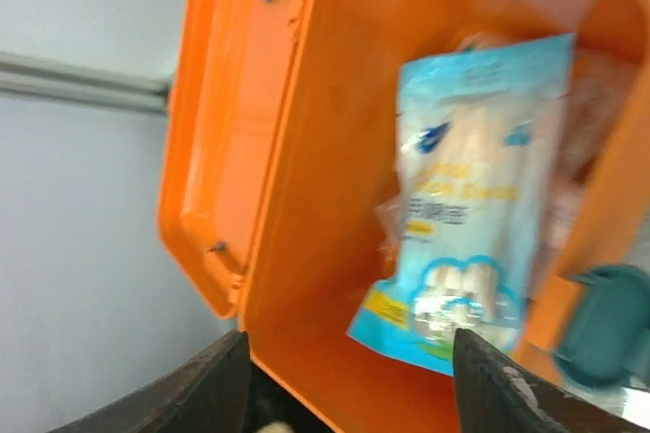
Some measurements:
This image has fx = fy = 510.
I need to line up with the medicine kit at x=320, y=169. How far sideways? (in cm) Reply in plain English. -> The off-center distance of the medicine kit at x=320, y=169 from the gripper centerline is 1.7 centimeters left.
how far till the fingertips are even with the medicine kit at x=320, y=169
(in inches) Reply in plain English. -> The approach-axis offset between the TCP and the medicine kit at x=320, y=169 is 5.8 inches.
